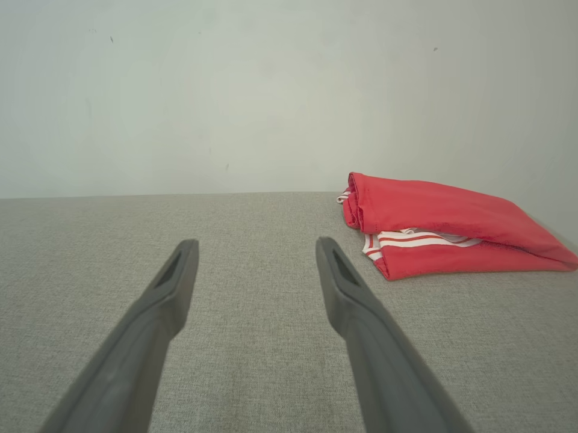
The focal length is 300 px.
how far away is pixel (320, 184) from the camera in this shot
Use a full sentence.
Seen from the camera, pixel (320, 184) lies at a depth of 627 mm.

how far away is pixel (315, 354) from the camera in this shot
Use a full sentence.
Seen from the camera, pixel (315, 354) lies at a depth of 201 mm.

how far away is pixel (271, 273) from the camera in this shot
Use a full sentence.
Seen from the camera, pixel (271, 273) lies at a depth of 275 mm.

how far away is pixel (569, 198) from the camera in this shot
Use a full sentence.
Seen from the camera, pixel (569, 198) lies at a depth of 630 mm.

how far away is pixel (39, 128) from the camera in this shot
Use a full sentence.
Seen from the camera, pixel (39, 128) lies at a depth of 582 mm.

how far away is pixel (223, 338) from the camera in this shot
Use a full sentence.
Seen from the camera, pixel (223, 338) lies at a depth of 211 mm.

